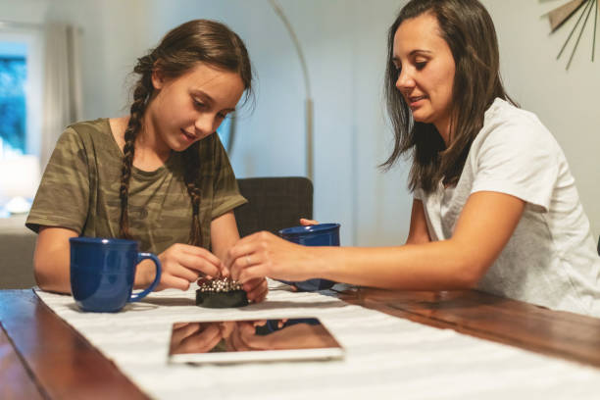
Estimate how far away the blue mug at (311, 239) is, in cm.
101.6
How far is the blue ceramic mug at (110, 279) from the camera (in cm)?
82.0
